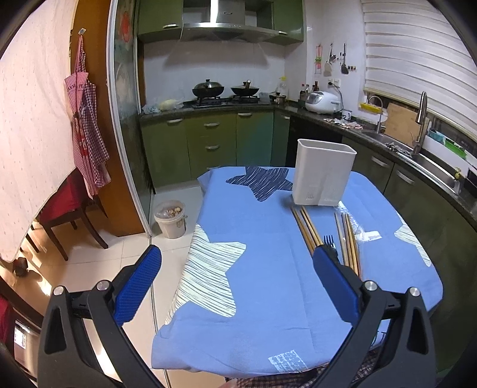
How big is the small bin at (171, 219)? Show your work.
Real span ≈ 30.5 cm
Edge pixels: (167, 200), (173, 239)
Span in pixels = √((173 − 167)² + (239 − 200)²) = 39 px
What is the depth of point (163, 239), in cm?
129.4
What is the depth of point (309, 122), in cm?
124.4
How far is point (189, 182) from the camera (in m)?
1.851
